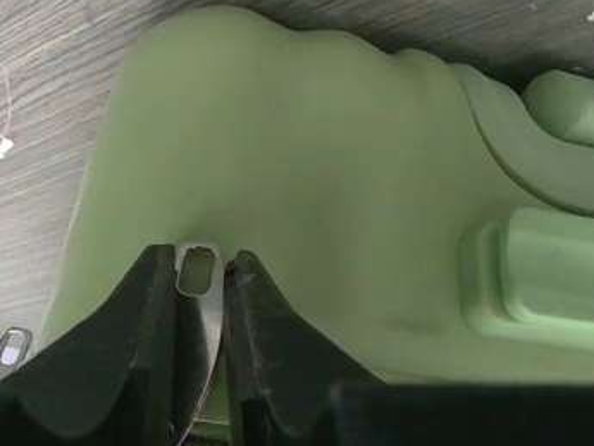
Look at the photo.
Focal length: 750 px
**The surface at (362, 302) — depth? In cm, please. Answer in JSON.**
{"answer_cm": 16.2}

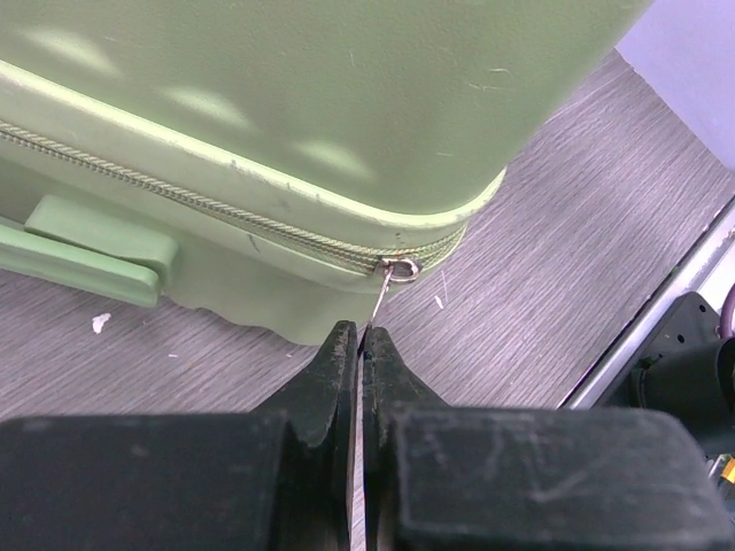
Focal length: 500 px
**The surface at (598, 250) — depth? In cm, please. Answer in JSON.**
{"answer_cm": 36.7}

